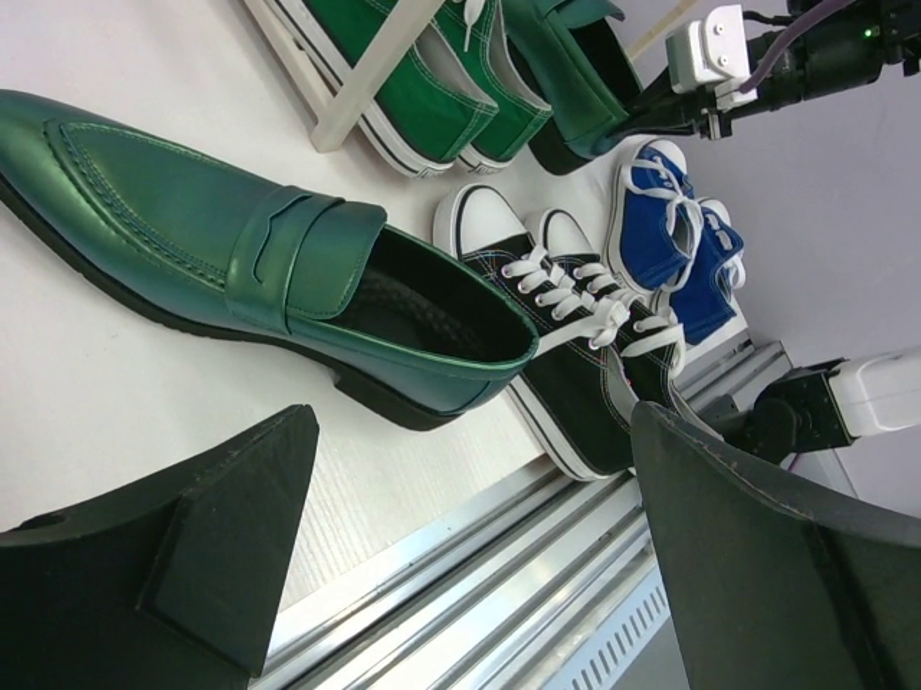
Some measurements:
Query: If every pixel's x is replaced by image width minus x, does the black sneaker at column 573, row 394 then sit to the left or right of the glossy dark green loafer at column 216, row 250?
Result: left
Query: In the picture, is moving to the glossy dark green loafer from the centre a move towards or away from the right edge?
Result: away from
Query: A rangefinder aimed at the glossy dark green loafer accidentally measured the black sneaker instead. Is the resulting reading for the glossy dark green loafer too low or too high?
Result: too high
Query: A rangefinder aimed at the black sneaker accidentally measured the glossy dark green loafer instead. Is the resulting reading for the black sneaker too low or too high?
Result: too low
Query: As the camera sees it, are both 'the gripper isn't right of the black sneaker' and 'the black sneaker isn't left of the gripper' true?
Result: yes
